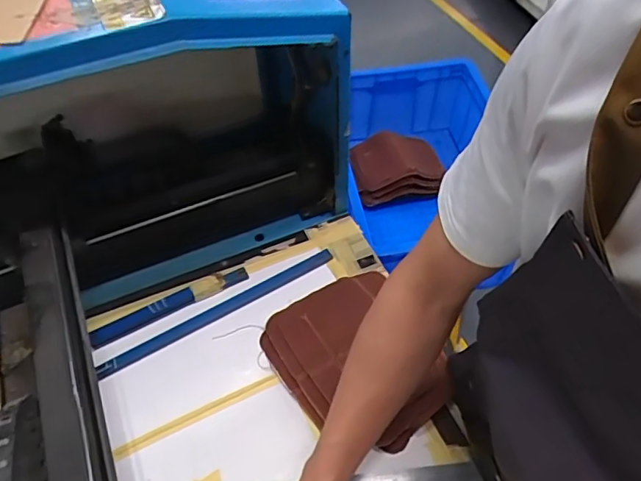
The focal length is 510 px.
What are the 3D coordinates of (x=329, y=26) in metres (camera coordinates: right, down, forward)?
(0.010, -0.235, 0.558)

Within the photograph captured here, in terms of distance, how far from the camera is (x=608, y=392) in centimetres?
30.3

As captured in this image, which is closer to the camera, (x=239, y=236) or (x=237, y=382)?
(x=237, y=382)

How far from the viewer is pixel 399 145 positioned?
3.778 feet

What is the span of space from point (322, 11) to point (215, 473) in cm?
53.3

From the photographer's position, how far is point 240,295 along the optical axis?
2.366 ft

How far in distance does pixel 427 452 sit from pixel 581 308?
1.205ft

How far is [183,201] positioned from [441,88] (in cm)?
70.5

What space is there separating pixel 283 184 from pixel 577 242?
1.735ft

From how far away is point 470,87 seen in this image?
3.626 ft

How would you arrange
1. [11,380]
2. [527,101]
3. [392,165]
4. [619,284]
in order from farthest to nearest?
[392,165] → [11,380] → [527,101] → [619,284]

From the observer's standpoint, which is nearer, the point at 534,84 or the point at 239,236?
the point at 534,84

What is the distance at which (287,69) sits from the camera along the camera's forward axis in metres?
0.758

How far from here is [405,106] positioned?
1.172 metres

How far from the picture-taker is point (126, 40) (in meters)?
0.477

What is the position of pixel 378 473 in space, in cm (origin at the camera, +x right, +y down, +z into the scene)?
(6.7, 26.7, 58.4)

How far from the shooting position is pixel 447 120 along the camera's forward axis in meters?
1.205

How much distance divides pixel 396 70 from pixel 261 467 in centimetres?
85.9

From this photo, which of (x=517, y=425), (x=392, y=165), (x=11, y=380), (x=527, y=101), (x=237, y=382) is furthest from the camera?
(x=392, y=165)

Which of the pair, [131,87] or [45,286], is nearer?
[45,286]

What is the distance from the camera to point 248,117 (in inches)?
35.91

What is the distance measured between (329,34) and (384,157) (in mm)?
578

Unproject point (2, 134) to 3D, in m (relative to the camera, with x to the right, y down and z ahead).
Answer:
(-0.447, -0.150, 0.716)
